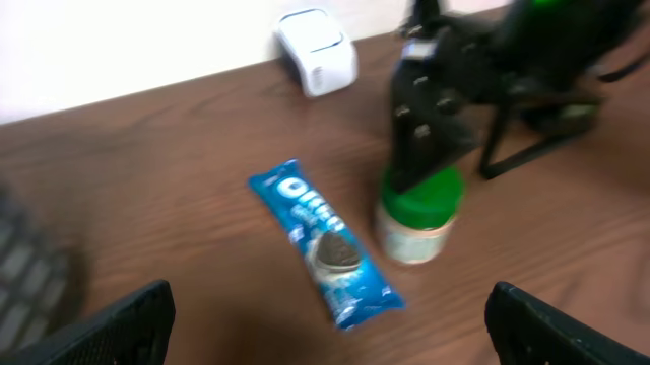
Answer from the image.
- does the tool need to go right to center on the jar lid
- yep
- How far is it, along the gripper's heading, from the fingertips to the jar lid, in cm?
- 14.8 centimetres
